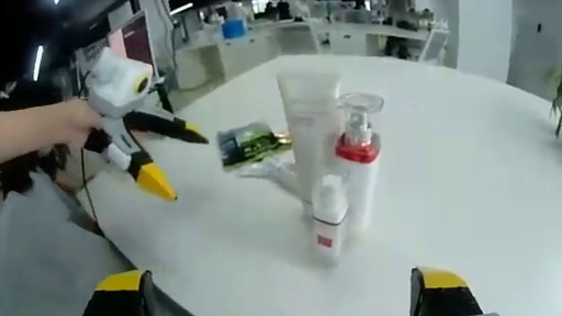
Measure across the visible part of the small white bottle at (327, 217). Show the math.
Physical size ~ 2.8 cm
Edge pixels: (313, 217), (345, 217)
Apparent size = 345 - 313 = 32 px
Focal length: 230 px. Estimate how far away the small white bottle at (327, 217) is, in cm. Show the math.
Distance = focal length * physical size / apparent size = 230 * 2.8 / 32 = 20.1 cm
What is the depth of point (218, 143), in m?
0.499
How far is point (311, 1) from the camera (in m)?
3.926
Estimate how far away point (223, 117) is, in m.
0.613
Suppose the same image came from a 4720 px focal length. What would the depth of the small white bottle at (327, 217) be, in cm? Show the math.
Distance = focal length * physical size / apparent size = 4720 * 2.8 / 32 = 413.0 cm
